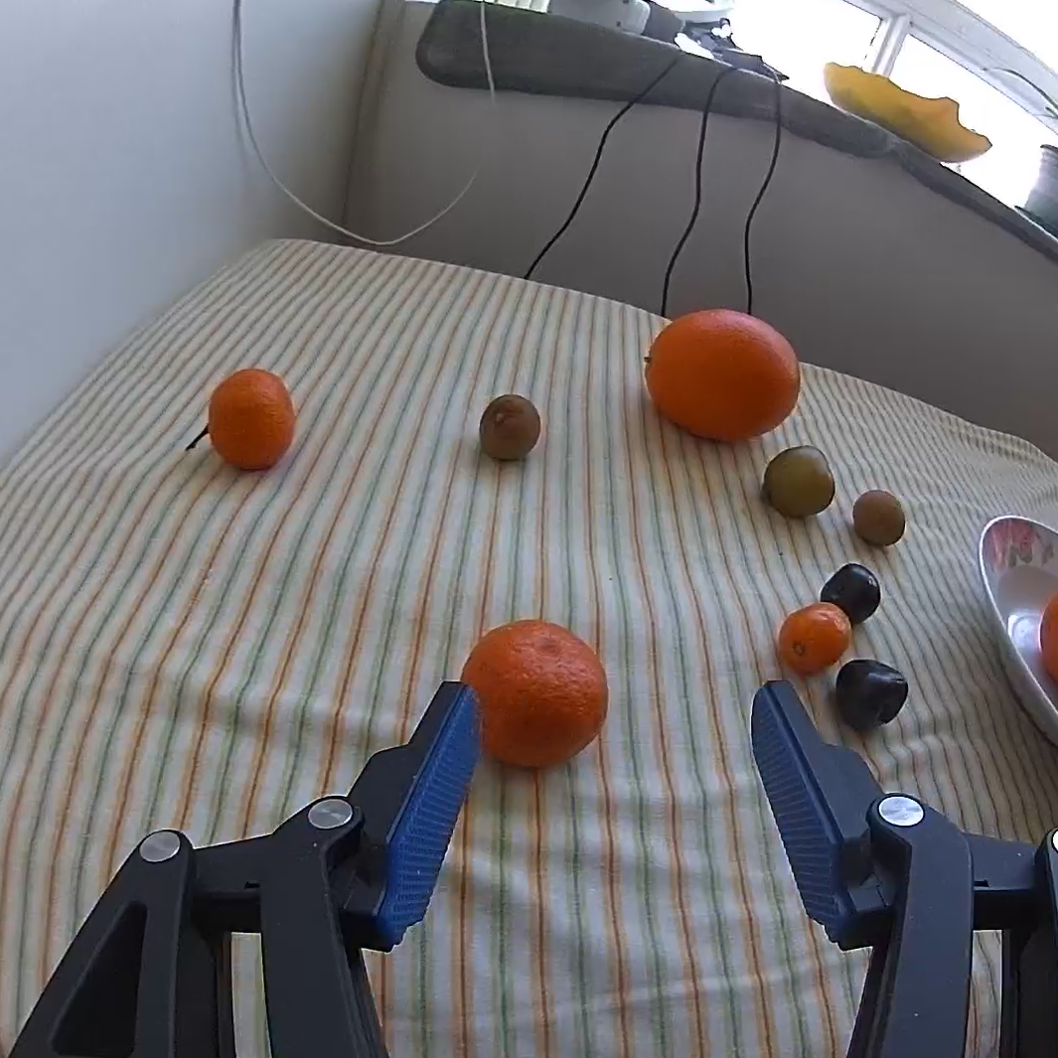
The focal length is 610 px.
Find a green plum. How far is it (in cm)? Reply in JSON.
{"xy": [798, 480], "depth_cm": 26.0}
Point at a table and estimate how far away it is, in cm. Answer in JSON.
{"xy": [135, 672], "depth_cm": 12.7}
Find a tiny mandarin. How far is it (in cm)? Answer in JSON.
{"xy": [816, 639], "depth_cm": 19.5}
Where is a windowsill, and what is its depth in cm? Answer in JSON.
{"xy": [731, 85], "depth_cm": 40.0}
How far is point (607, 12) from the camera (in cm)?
38.1
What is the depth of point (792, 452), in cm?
26.7
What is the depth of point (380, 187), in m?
0.454
